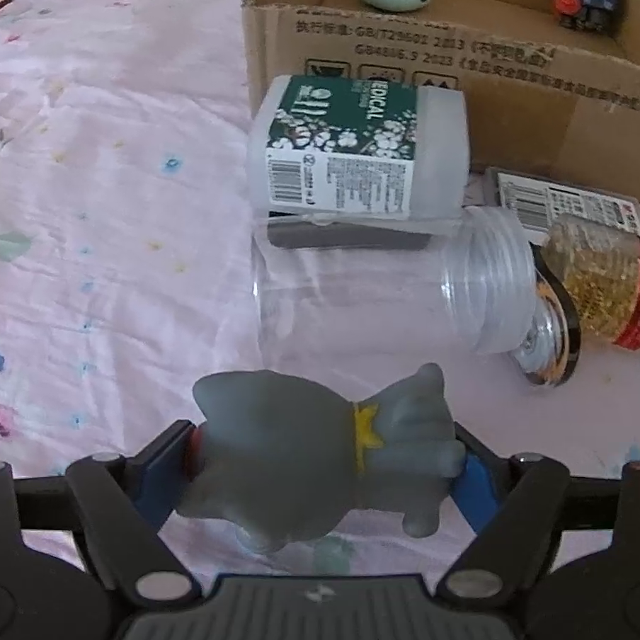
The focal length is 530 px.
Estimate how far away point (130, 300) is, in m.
0.20
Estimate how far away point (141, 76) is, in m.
0.29
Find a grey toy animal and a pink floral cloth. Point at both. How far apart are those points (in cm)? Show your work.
Grey toy animal: at (291, 454), depth ≈ 12.5 cm
Pink floral cloth: at (20, 269), depth ≈ 21.0 cm
Difference across the image ≈ 13.8 cm
Depth difference = 21.0 − 12.5 = 8.5 cm
Straight-line distance = √(difference across the image² + depth difference²) = √(13.8² + 8.5²) = 16.2 cm
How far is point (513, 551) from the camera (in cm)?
6.6
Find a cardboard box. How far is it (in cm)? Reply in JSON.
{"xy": [633, 112], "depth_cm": 20.0}
